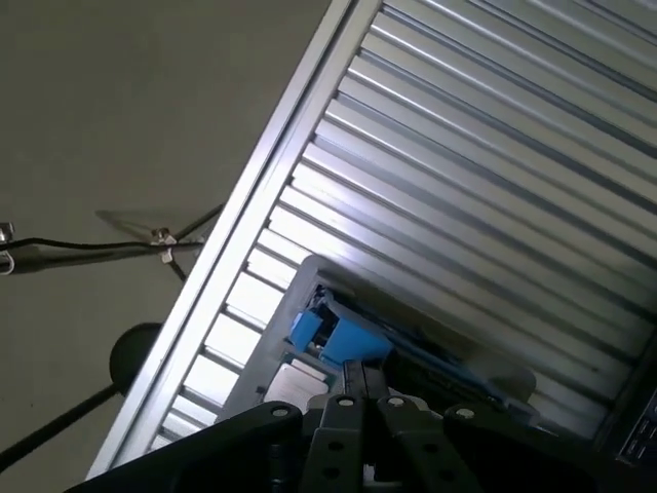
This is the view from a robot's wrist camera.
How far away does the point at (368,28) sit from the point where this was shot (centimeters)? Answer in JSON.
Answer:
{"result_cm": 33.0}
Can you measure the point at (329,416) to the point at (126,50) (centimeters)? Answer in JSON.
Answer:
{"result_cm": 134.5}
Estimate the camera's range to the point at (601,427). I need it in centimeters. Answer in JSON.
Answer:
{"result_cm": 33.0}
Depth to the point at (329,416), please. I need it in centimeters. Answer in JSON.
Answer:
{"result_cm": 10.9}
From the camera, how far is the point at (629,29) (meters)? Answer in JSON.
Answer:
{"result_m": 0.325}
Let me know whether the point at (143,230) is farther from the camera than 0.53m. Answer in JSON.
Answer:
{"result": true}
